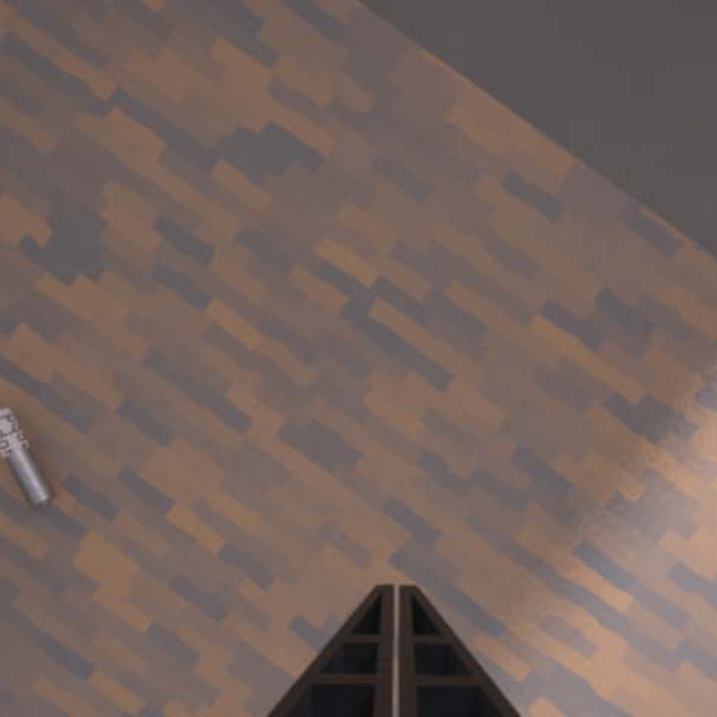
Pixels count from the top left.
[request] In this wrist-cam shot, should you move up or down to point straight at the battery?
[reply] Up, in the image.
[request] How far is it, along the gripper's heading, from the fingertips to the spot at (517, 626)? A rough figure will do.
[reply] Looks like 11 cm.
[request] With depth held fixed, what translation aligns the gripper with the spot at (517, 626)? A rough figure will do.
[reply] 5 cm right and 6 cm down.
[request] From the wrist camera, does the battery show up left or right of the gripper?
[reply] Left, I think.
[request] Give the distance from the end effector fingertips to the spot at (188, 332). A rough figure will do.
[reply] It's 16 cm.
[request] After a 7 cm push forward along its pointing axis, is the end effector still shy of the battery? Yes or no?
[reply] yes
